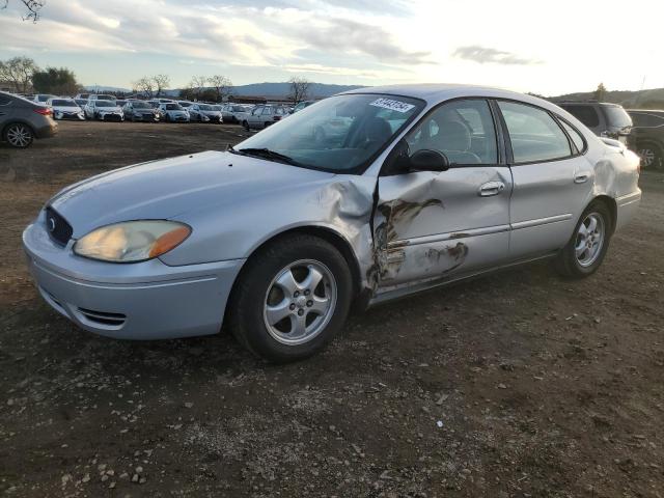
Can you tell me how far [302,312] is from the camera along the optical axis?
290cm

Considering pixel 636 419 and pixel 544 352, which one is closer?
pixel 636 419

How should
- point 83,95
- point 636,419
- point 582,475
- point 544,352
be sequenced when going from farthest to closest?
point 83,95 > point 544,352 > point 636,419 > point 582,475

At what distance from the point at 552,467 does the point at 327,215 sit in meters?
1.61

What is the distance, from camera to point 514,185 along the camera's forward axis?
3.74 meters

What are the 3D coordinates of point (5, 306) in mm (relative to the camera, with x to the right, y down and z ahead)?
(-2165, 382, 3484)

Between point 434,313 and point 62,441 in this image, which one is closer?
point 62,441

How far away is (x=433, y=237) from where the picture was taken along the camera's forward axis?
11.0ft

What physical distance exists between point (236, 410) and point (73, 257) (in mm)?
1102

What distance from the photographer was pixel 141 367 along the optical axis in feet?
9.33

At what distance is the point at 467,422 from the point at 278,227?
1.34 metres

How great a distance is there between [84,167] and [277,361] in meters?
8.87

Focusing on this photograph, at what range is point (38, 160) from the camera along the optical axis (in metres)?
10.8

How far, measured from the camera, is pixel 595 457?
7.66ft

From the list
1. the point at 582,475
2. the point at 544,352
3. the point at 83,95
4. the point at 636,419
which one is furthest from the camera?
the point at 83,95

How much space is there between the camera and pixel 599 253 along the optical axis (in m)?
4.68

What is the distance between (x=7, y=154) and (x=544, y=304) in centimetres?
1152

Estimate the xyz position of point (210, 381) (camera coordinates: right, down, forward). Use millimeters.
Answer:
(-640, 694, 2756)

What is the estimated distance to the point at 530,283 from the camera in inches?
176

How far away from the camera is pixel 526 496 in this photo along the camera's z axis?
2.08 metres

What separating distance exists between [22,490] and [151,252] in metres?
1.08

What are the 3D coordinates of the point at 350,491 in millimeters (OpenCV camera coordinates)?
(71, 951, 2061)

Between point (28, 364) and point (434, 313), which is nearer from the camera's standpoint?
point (28, 364)
